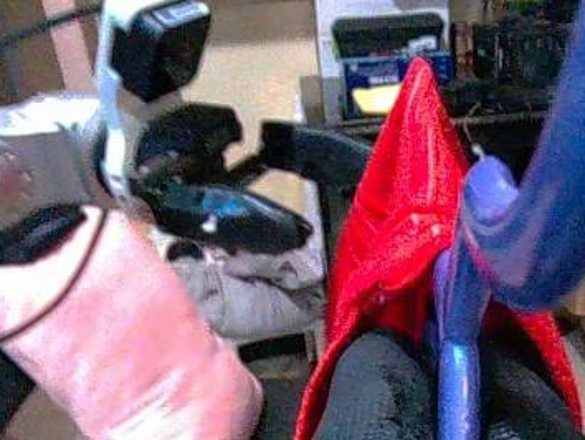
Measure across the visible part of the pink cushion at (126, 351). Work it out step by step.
Real size ≈ 20.1 cm
Opposite edges: (65, 410), (188, 294)
Apparent size = √((188 − 65)² + (410 − 294)²) = 169 px
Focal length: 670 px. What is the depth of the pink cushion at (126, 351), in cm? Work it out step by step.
Depth = focal length × real size ÷ apparent size = 670 × 20.1 ÷ 169 = 79.7 cm
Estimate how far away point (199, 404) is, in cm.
82.3
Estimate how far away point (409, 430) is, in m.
0.065
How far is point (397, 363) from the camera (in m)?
0.076
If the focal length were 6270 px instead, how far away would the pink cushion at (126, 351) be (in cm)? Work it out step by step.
Depth = focal length × real size ÷ apparent size = 6270 × 20.1 ÷ 169 = 745.7 cm
